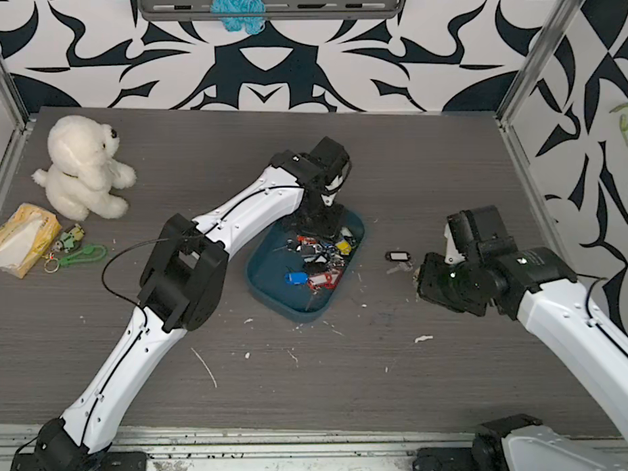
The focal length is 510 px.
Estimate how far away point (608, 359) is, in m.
0.48
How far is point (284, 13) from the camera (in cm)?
95.4
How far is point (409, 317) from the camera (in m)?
0.92
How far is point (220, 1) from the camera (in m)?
0.92
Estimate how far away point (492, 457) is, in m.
0.67
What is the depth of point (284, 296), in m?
0.94
